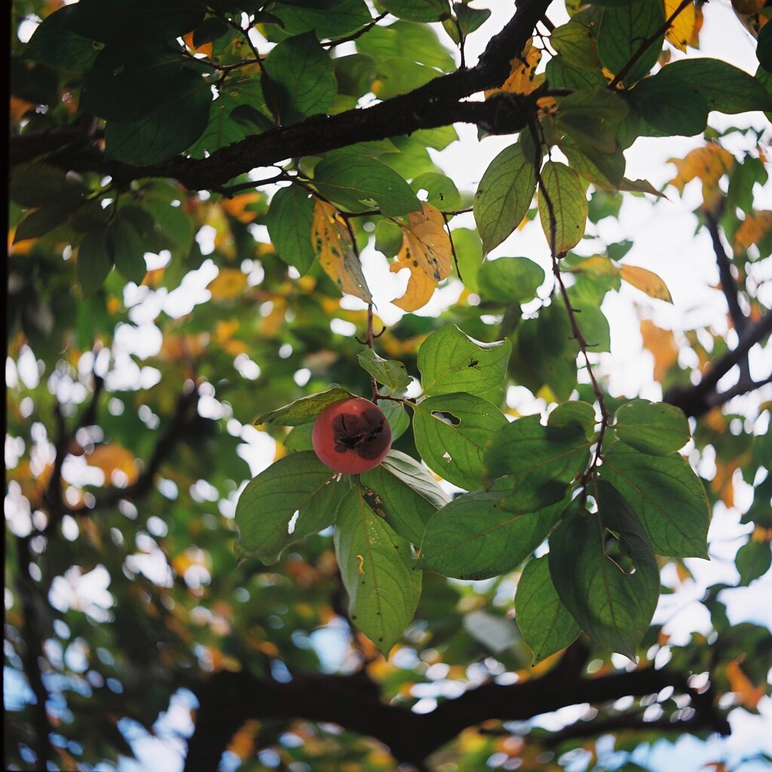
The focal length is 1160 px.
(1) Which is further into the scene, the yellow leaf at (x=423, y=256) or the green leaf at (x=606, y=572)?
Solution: The yellow leaf
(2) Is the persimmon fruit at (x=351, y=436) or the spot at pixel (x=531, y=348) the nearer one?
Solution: The persimmon fruit at (x=351, y=436)
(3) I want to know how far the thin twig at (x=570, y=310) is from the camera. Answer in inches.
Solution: 32.6 in
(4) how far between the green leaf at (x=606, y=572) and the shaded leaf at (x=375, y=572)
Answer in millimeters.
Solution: 179 mm
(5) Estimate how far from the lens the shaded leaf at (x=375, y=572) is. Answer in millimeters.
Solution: 883 mm
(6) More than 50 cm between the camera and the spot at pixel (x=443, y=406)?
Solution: Yes
